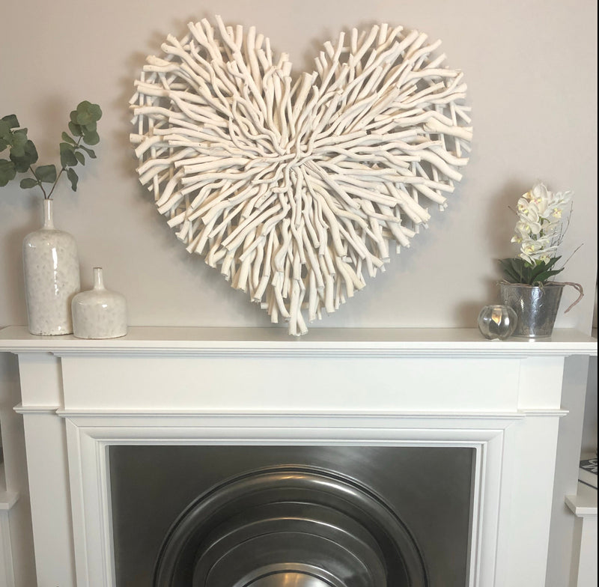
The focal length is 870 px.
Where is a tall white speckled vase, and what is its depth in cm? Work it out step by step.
Pixel: (50, 277)
Edges: (49, 199), (50, 334)
Size in the image = sqrt((50 - 49)^2 + (334 - 199)^2) = 135 px
True size: about 33.0 cm
Distance from the camera = focal length * true size / size in the image = 870 * 33.0 / 135 = 212.7 cm
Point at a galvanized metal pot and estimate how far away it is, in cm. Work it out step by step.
Pixel: (533, 307)
Edges: (511, 283), (552, 331)
Size in the image = sqrt((552 - 511)^2 + (331 - 283)^2) = 63 px
True size: about 15.4 cm
Distance from the camera = focal length * true size / size in the image = 870 * 15.4 / 63 = 212.7 cm
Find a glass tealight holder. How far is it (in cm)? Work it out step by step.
Pixel: (497, 321)
Edges: (478, 323), (517, 320)
Size in the image = sqrt((517 - 478)^2 + (323 - 320)^2) = 39 px
True size: about 9.4 cm
Distance from the camera = focal length * true size / size in the image = 870 * 9.4 / 39 = 209.7 cm
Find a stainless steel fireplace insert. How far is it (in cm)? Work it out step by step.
Pixel: (291, 516)
Edges: (114, 516), (471, 513)
Size in the image = sqrt((471 - 114)^2 + (516 - 513)^2) = 357 px
True size: about 92.8 cm
Distance from the camera = focal length * true size / size in the image = 870 * 92.8 / 357 = 226.2 cm
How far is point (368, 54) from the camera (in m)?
2.115
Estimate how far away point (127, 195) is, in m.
2.183
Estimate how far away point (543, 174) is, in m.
2.171
